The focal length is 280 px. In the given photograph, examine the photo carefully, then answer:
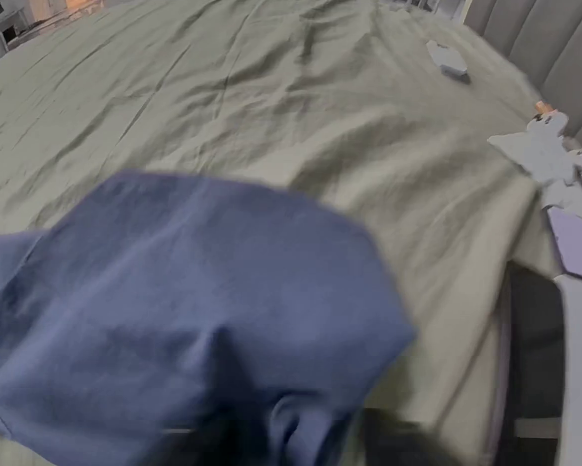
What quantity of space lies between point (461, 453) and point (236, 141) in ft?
0.866

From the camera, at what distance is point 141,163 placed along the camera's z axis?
201 millimetres

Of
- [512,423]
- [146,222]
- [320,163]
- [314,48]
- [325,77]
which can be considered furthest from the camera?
[314,48]

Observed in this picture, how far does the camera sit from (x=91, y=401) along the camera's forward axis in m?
0.133

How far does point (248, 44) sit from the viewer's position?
0.332 meters

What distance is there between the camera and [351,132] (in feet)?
0.763

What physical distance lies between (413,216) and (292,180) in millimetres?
88

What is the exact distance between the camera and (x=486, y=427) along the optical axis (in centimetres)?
11.5

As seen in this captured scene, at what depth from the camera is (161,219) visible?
9.10 inches

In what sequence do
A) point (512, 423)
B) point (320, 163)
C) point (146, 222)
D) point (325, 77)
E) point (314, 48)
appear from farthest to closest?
point (314, 48)
point (325, 77)
point (146, 222)
point (320, 163)
point (512, 423)

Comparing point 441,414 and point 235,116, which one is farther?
point 235,116

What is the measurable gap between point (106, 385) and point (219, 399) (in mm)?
80

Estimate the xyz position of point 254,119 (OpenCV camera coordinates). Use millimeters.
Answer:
(-31, -99, 234)

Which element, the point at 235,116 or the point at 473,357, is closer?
the point at 473,357

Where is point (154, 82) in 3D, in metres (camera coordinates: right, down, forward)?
(-0.149, -0.173, 0.272)

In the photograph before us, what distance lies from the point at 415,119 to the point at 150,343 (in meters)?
0.304

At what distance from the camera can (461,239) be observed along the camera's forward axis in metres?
0.184

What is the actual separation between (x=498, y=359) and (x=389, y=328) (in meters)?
0.079

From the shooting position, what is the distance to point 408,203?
196 mm

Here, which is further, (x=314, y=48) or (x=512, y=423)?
(x=314, y=48)

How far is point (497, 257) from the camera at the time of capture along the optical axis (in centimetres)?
17.8

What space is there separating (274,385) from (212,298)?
71mm

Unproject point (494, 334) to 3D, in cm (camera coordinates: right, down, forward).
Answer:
(13.4, 6.0, 14.6)
